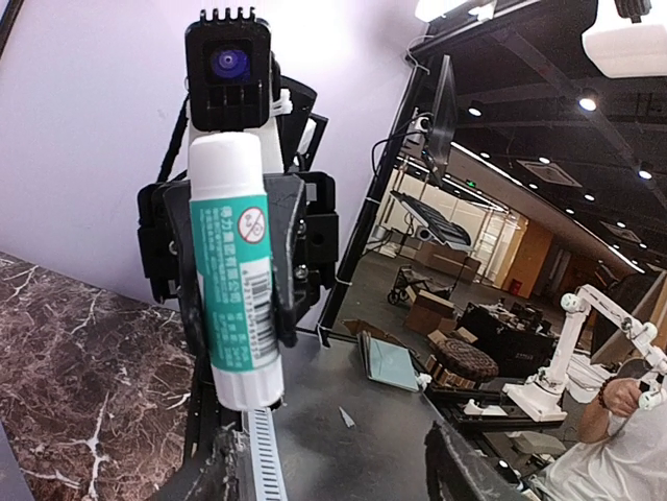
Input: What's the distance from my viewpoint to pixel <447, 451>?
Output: Around 73 mm.
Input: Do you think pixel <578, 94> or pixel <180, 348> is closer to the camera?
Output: Pixel <180, 348>.
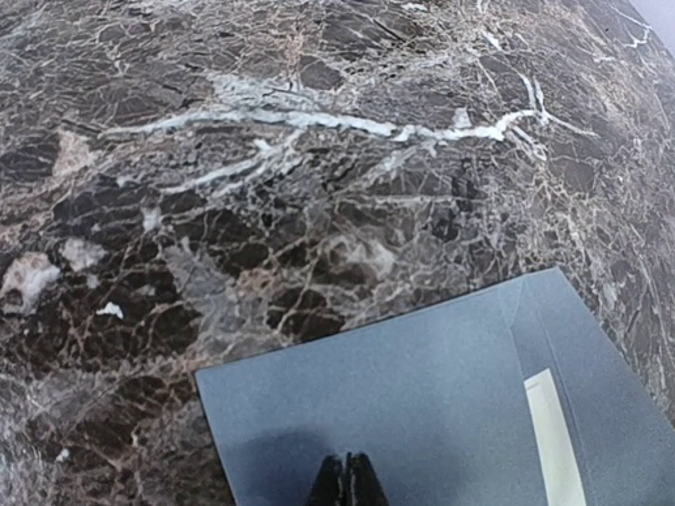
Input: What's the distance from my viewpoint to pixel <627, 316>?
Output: Around 164 mm.
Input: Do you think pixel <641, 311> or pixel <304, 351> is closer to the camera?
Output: Pixel <304, 351>.
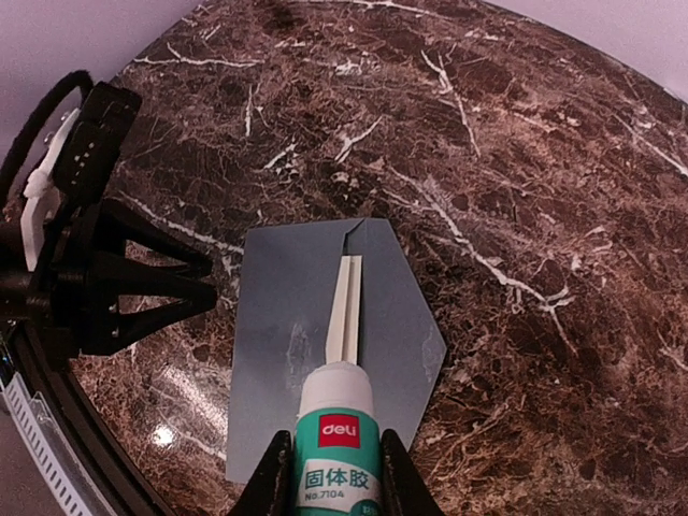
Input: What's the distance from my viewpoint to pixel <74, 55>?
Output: Around 457 mm.
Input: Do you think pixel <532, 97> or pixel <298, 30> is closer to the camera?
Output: Pixel <532, 97>.
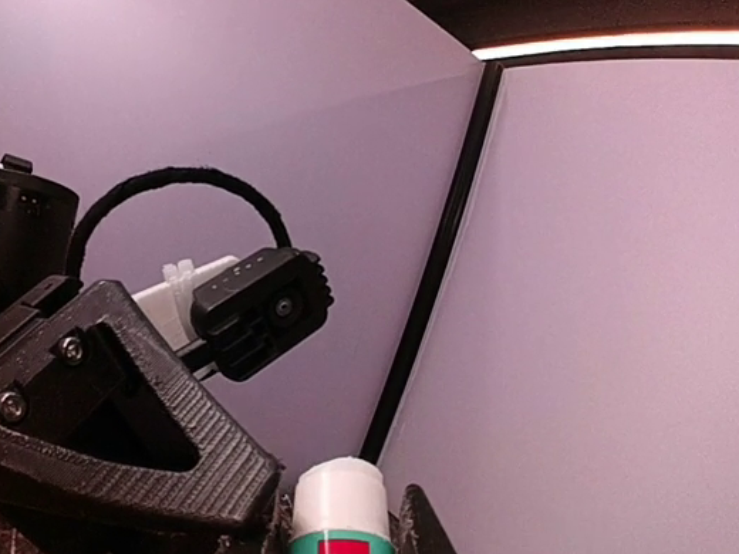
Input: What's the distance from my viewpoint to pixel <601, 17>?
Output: Around 2196 mm.
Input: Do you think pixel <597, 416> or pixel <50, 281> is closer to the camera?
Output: Pixel <50, 281>.
